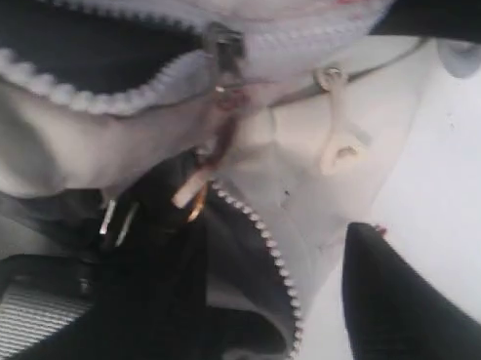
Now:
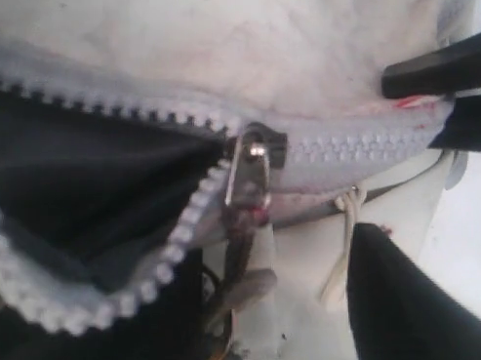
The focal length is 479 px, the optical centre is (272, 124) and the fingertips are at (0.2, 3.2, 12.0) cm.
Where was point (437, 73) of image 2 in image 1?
out of view
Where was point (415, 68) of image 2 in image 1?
out of view
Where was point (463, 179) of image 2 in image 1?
out of view
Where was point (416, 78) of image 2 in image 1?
out of view
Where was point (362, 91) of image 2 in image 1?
out of view
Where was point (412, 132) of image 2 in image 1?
[348, 22]
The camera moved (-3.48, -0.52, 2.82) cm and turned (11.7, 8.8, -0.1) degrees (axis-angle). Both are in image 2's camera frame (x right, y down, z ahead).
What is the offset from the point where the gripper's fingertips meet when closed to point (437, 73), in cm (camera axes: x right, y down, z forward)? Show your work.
Same point in image 1: out of view, so can't triangulate
Depth ≈ 12.3 cm
Right of the camera = (x − centre x) × depth ÷ focal length = (437 − 272) × 12.3 ÷ 479 = 4.2 cm
Down from the camera = (y − centre y) × depth ÷ focal length = (73 − 124) × 12.3 ÷ 479 = -1.3 cm
From the fingertips = (right, down, depth) − fingertips = (4.2, -1.3, 12.3) − (0.2, 3.2, 12.0) = (4.0, -4.5, 0.3) cm
Would the fingertips close on that exact spot? no
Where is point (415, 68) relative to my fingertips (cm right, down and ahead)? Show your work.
Same point in image 1: out of view, so can't triangulate
Depth ≈ 12.9 cm
Right of the camera = (x − centre x) × depth ÷ focal length = (415 − 272) × 12.9 ÷ 479 = 3.9 cm
Down from the camera = (y − centre y) × depth ÷ focal length = (68 − 124) × 12.9 ÷ 479 = -1.5 cm
From the fingertips = (right, down, depth) − fingertips = (3.9, -1.5, 12.9) − (0.2, 3.2, 12.0) = (3.7, -4.7, 0.9) cm
Would the fingertips close on that exact spot? no
